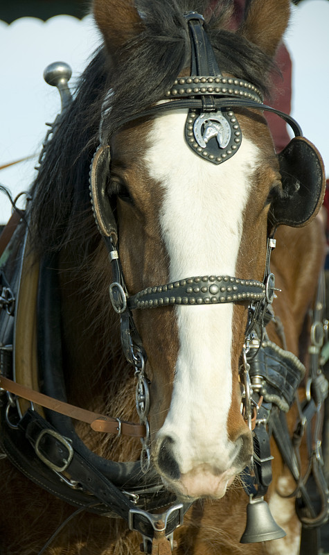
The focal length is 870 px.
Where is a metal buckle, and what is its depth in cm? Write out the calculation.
Pixel: (156, 522)
Endpoints: (128, 525), (183, 518)
Size in the image = sqrt((183 - 128)^2 + (525 - 518)^2) = 55 px
Actual size ≈ 8.1 cm
Distance = focal length * actual size / size in the image = 870 * 8.1 / 55 = 128.1 cm
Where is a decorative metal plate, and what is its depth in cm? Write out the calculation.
Pixel: (213, 134)
Endpoints: (186, 119), (238, 148)
Size in the image = sqrt((238 - 186)^2 + (148 - 119)^2) = 60 px
Actual size ≈ 7.8 cm
Distance = focal length * actual size / size in the image = 870 * 7.8 / 60 = 113.1 cm
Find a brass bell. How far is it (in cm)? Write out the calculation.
Pixel: (260, 523)
Endpoints: (251, 496), (264, 541)
Size in the image = sqrt((264 - 251)^2 + (541 - 496)^2) = 47 px
Actual size ≈ 7.5 cm
Distance = focal length * actual size / size in the image = 870 * 7.5 / 47 = 138.8 cm
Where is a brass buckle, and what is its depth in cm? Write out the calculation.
Pixel: (61, 441)
Endpoints: (43, 429), (66, 469)
Size in the image = sqrt((66 - 43)^2 + (469 - 429)^2) = 46 px
Actual size ≈ 6.9 cm
Distance = focal length * actual size / size in the image = 870 * 6.9 / 46 = 130.5 cm
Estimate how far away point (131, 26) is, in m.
1.249
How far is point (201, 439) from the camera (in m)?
1.071
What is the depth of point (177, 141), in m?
1.152
